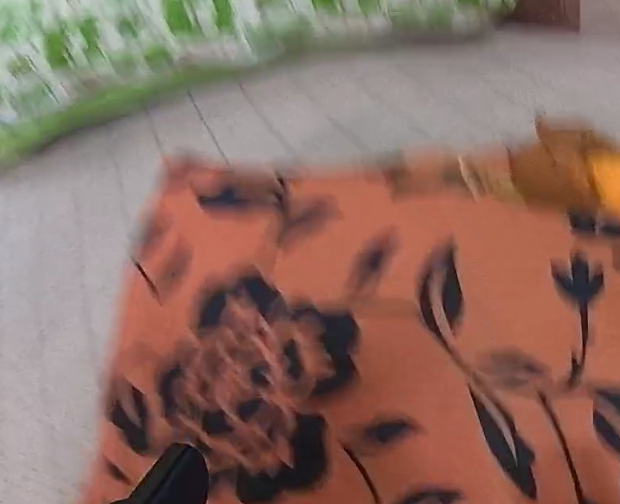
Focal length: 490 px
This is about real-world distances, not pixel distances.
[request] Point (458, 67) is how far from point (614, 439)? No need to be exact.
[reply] 282 mm
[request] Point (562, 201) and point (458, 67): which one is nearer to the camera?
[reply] point (562, 201)
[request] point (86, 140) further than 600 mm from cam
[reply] no
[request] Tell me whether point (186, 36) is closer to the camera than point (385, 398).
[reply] no
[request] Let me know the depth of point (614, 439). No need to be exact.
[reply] 111 mm
